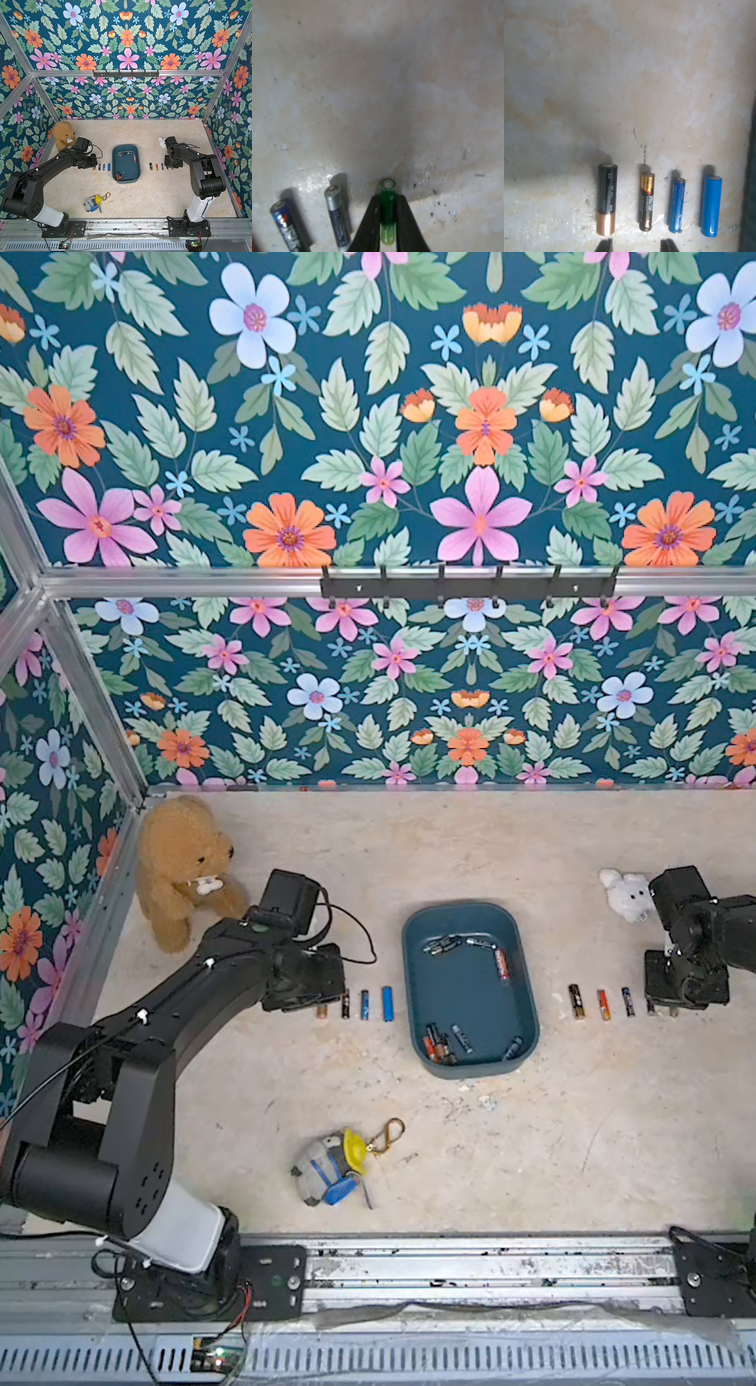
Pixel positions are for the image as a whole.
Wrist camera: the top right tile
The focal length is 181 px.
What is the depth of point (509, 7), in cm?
10.9
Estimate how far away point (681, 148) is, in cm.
14.9
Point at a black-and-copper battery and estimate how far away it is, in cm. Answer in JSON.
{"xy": [607, 196], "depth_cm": 12.7}
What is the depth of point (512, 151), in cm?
12.0
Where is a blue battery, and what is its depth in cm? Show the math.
Location: (711, 204)
Edges: (707, 236), (713, 175)
Span in the image = √((713 − 707)² + (236 − 175)²) = 61 px
Physical span ≈ 5.0 cm
Distance from the camera = focal length × physical span ÷ span in the image = 181 × 5.0 ÷ 61 = 14.8 cm
